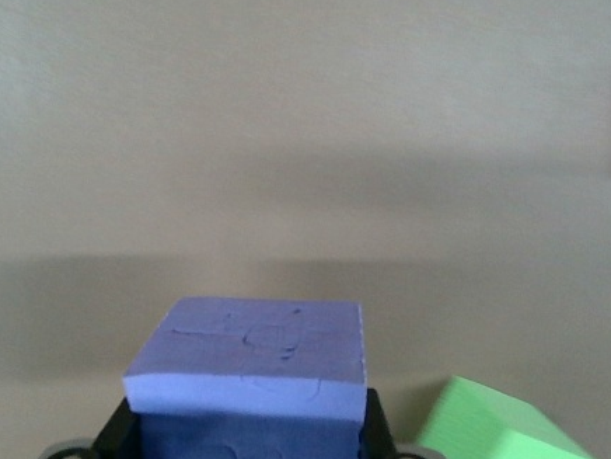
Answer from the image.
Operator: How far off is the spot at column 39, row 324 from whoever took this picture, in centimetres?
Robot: 27.7 centimetres
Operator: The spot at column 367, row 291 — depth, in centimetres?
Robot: 31.2 centimetres
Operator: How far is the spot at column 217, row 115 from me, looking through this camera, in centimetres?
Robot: 27.4 centimetres
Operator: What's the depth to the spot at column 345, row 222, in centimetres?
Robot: 30.1 centimetres
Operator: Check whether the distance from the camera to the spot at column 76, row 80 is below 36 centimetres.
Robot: yep
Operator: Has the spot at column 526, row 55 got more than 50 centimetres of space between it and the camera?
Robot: nope
